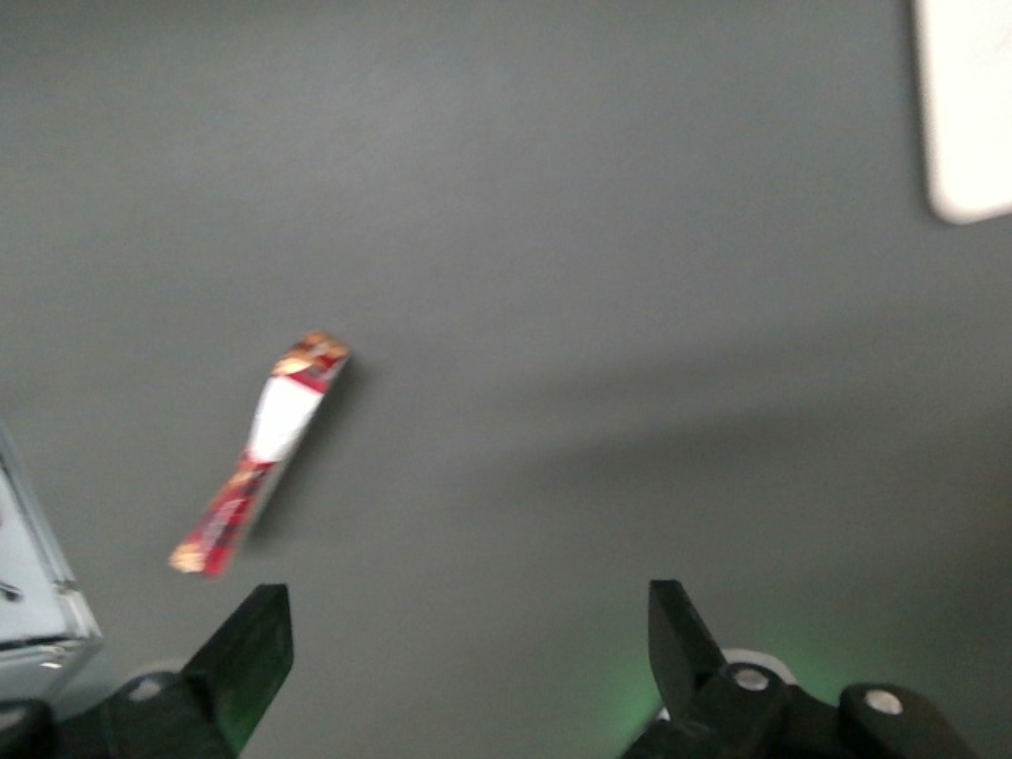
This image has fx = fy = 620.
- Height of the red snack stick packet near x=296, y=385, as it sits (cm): 8.6
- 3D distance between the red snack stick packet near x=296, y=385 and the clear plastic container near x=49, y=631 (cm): 46.0
